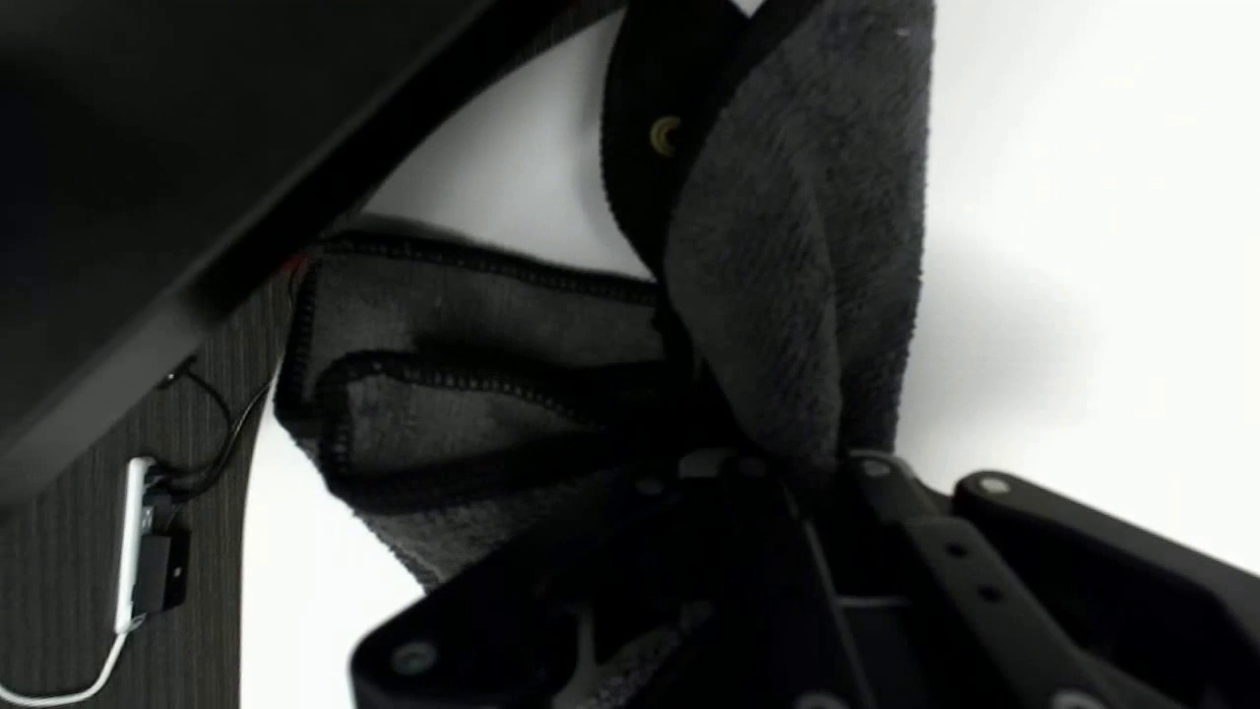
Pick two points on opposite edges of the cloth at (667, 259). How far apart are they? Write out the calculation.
True size ≈ 14.3 cm
Edges: (286, 358), (923, 193)
Apparent size = √((923 − 286)² + (358 − 193)²) = 658 px
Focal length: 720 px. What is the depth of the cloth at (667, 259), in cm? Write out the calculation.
Depth = focal length × true size ÷ apparent size = 720 × 14.3 ÷ 658 = 15.6 cm
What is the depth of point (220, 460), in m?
0.994
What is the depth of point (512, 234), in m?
0.186
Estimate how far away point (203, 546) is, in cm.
99.8
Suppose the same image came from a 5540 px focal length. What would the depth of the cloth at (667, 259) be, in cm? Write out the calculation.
Depth = focal length × true size ÷ apparent size = 5540 × 14.3 ÷ 658 = 120.4 cm
